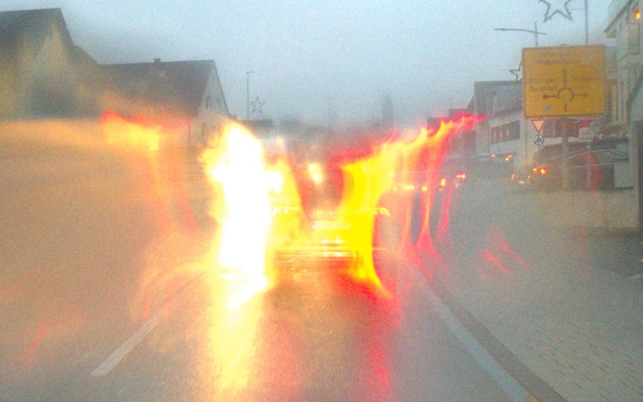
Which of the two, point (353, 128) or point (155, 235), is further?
point (155, 235)

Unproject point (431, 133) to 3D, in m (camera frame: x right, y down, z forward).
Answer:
(2.49, -1.46, 23.20)

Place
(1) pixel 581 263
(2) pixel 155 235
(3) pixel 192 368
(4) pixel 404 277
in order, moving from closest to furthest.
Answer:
(3) pixel 192 368 < (4) pixel 404 277 < (1) pixel 581 263 < (2) pixel 155 235

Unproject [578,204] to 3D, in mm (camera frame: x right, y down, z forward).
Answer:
(5516, 64, 22250)

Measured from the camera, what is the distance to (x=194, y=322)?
35.7ft

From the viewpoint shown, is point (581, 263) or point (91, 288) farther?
point (581, 263)

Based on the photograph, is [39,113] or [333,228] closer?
[333,228]

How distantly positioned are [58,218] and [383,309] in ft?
37.2

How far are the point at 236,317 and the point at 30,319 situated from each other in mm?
2297

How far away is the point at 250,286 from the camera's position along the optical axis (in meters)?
13.8

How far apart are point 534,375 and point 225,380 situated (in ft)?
7.98

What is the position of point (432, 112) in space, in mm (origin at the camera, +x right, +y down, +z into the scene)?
(2482, -1895, 23056)

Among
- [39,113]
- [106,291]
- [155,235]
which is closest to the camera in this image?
[106,291]

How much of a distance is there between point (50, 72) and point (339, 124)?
60.7 m

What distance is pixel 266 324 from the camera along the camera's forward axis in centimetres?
1062

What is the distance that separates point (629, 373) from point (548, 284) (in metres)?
5.66

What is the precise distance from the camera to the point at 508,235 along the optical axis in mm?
22559

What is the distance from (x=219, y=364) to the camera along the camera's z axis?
8572 mm

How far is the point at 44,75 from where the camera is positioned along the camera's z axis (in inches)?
2711

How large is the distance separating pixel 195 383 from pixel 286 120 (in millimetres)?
6019

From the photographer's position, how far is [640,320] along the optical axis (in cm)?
1027

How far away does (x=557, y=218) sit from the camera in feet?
72.9

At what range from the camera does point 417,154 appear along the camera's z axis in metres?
58.7
